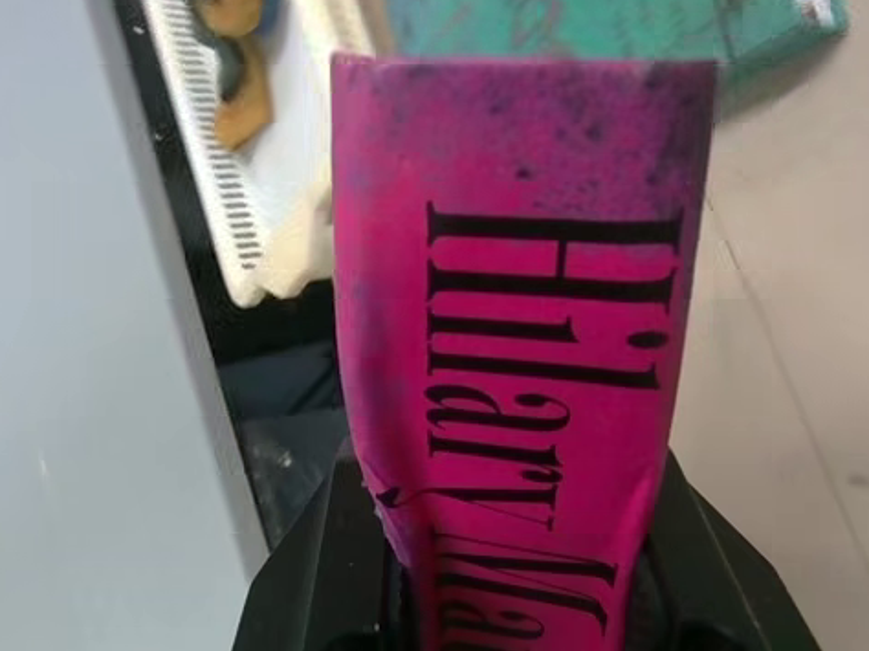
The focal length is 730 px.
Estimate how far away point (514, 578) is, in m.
0.068
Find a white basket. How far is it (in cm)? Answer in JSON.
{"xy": [263, 193], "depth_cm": 62.6}
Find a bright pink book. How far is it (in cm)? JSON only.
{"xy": [519, 198], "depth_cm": 5.5}
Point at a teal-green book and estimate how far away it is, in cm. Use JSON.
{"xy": [743, 10], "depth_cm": 25.2}
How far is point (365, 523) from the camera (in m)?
0.070
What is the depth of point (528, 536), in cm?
6.5
